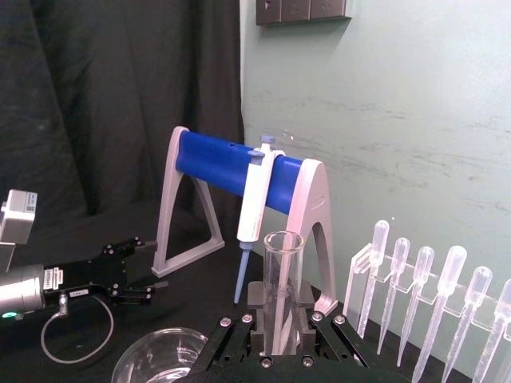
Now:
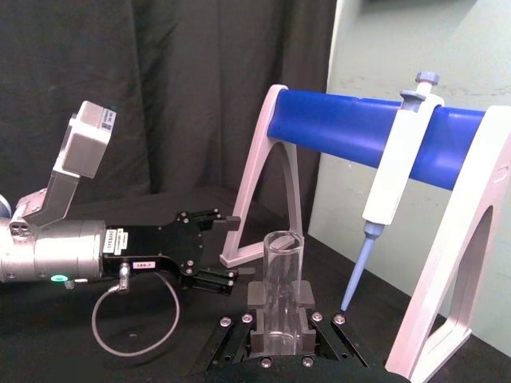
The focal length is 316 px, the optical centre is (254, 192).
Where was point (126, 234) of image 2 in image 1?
[61, 271]
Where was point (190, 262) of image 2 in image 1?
[115, 285]
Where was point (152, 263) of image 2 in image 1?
[86, 290]
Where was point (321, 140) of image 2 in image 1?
[212, 176]
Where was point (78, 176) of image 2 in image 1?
[14, 244]
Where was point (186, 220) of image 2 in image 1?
[111, 251]
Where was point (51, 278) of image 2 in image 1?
[3, 315]
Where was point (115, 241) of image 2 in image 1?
[52, 278]
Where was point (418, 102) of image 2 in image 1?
[260, 158]
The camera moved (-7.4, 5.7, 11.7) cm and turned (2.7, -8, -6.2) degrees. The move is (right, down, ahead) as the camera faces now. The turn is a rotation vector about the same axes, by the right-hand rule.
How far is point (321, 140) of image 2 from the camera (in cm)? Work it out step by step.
In image 1: (212, 176)
Lens distortion: small
Without the rotation = (212, 176) rotated by (-2.7, 8, 6.2) degrees = (257, 189)
Shift in x = 257 − 321 = -64 px
Pixels from centre = 257 − 254 = 3 px
Depth = (focal length × move right − pixels from centre × move ahead) / shift = (316 × (-7.4) − 3 × 11.7) / (-64) = (-2338.4 − 35.1) / (-64) = -2373.5 / (-64) = 37.1 cm
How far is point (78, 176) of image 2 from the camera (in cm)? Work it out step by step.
In image 1: (14, 244)
Lens distortion: small
Without the rotation = (14, 244) rotated by (-2.7, 8, 6.2) degrees = (71, 232)
Shift in y = 232 − 176 = 56 px
Pixels from centre = 232 − 192 = 40 px
Depth = (focal length × move down − pixels from centre × move ahead) / shift = (316 × 5.7 − 40 × 11.7) / 56 = (1801.2 − 468) / 56 = 1333.2 / 56 = 23.8 cm
